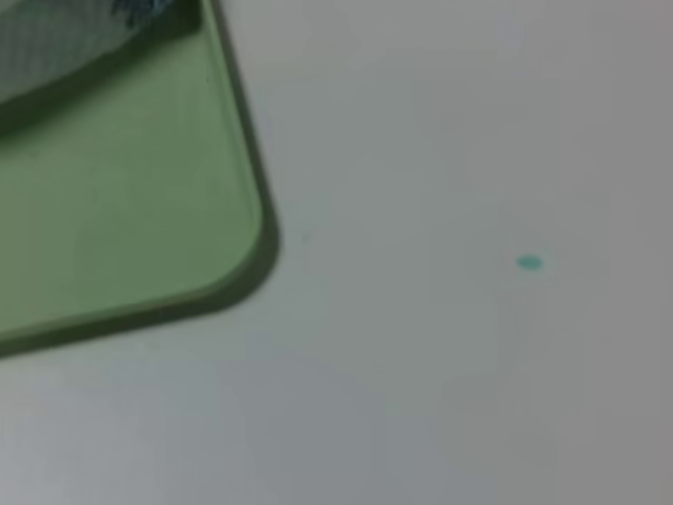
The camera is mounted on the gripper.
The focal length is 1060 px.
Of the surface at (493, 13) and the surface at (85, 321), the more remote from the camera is the surface at (493, 13).
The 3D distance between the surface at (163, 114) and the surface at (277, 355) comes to 12.1 centimeters.
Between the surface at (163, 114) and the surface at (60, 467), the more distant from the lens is the surface at (163, 114).
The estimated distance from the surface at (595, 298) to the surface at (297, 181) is 12.2 centimeters.
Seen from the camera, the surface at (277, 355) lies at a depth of 38.6 centimeters.
